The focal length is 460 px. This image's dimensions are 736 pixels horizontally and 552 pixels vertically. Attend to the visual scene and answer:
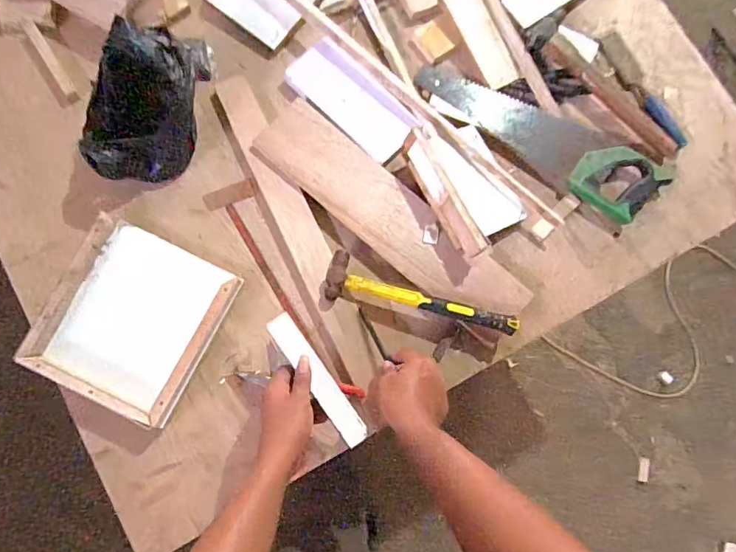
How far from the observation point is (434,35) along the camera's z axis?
797mm

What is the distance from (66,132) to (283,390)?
529mm

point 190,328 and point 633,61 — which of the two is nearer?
point 190,328

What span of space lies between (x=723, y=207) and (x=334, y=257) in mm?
669

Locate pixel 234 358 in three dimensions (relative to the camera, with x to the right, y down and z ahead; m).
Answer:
(-0.194, 0.120, 0.648)

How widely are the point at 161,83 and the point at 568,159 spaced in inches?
24.67

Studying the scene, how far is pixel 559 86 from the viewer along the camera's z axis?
0.79m

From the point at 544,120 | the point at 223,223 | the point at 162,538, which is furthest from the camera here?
the point at 544,120

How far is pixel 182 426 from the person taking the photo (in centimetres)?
62.4

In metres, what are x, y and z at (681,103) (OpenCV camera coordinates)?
(0.535, -0.292, 0.845)

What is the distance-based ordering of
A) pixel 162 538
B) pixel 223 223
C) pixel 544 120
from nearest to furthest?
pixel 162 538 → pixel 223 223 → pixel 544 120

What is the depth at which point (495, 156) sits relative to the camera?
76.8cm

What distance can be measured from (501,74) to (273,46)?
1.222ft

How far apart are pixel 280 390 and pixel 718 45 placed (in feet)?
6.57

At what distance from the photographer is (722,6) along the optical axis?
5.496ft

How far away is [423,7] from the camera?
0.80 metres

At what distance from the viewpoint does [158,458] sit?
0.61 m

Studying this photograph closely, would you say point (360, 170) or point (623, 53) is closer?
point (360, 170)

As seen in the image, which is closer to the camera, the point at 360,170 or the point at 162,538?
the point at 162,538

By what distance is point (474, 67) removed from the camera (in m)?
0.79

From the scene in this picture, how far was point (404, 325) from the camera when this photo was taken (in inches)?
27.65

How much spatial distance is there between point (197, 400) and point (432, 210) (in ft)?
1.46

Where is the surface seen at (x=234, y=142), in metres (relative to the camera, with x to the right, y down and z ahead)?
(-0.210, -0.207, 0.723)
